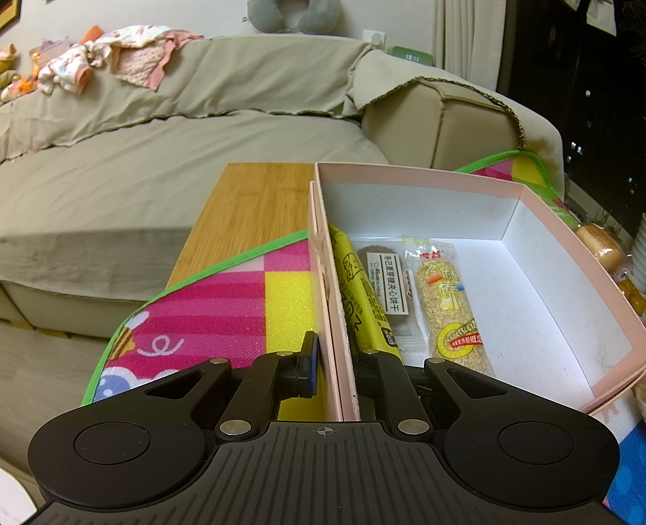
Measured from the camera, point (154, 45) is 66.3cm away.
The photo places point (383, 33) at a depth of 90.4cm.
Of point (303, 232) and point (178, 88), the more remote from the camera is point (178, 88).
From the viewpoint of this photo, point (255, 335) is 17.0cm away.
